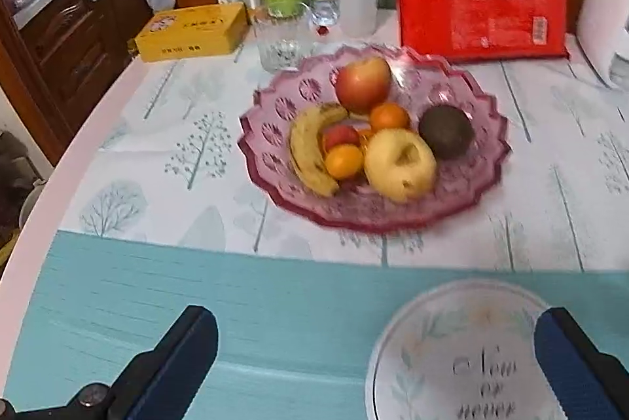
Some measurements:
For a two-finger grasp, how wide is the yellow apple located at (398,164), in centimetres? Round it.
7 cm
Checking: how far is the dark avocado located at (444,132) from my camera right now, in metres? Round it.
0.39 m
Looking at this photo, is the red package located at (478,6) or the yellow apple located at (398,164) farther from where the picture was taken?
the red package
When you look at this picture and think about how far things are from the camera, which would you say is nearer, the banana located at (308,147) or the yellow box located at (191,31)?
the banana
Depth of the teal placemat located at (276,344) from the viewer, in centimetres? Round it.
33 cm
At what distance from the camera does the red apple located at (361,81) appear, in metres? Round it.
0.43 m
